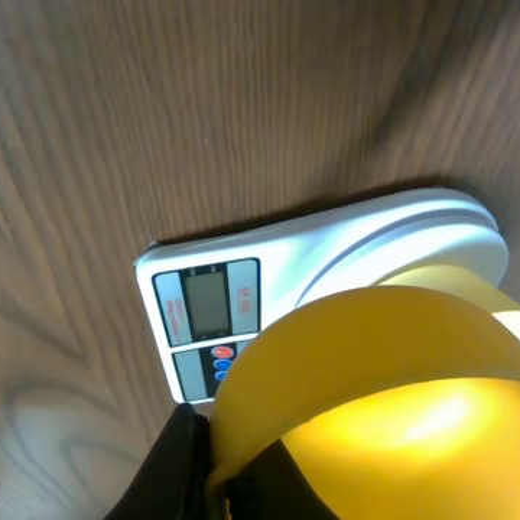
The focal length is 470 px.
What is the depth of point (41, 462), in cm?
37.4
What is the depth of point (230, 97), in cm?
19.2
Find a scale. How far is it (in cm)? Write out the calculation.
Pixel: (224, 283)
Opposite edges: (153, 332), (498, 234)
Span in pixels = √((498 − 153)² + (332 − 234)²) = 359 px
Physical span ≈ 19.9 cm
Depth = focal length × physical span / span in pixels = 470 × 19.9 / 359 = 26.1 cm
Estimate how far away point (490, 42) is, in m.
0.207
